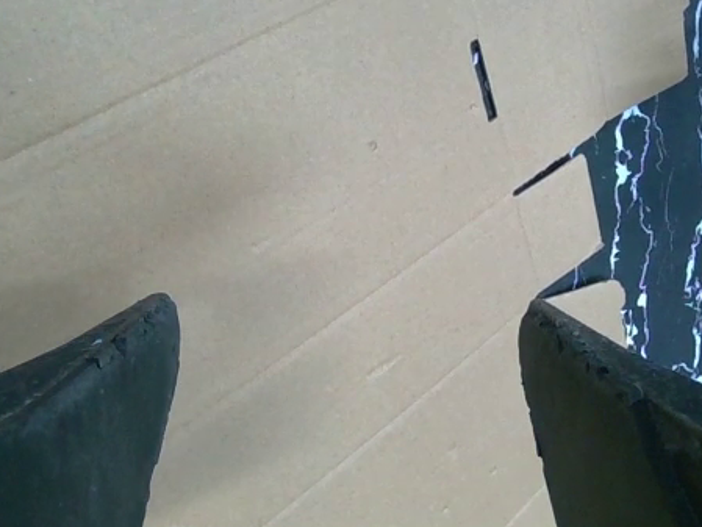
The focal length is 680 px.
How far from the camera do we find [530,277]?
0.273m

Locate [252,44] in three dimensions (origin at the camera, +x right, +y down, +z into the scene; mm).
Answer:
(-27, -61, 184)

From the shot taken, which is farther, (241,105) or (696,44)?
(696,44)

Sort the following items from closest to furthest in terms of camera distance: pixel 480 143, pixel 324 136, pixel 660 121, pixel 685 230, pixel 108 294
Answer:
pixel 108 294, pixel 324 136, pixel 480 143, pixel 660 121, pixel 685 230

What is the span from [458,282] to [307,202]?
0.074 meters

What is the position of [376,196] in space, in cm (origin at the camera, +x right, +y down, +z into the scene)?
(0.8, -2.2, 22.0)

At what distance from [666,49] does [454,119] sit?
4.89 inches

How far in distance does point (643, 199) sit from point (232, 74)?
0.207m

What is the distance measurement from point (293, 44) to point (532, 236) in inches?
5.03

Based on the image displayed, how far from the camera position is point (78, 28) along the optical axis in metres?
0.159

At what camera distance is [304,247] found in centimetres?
21.0

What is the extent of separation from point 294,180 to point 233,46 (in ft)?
0.140

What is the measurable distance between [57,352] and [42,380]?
13 millimetres

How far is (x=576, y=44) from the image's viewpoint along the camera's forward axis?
0.254 metres

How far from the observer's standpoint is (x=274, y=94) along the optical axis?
0.192 metres

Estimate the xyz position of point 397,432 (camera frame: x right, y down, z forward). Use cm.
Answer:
(1.7, 6.2, 25.3)

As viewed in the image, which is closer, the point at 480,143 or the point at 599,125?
the point at 480,143

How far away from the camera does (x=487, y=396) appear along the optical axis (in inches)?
10.89

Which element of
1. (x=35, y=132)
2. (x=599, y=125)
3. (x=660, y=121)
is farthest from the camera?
(x=660, y=121)

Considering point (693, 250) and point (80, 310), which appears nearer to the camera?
point (80, 310)

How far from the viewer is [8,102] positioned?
15.6 centimetres

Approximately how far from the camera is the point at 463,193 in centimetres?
24.1

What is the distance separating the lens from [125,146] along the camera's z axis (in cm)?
17.3
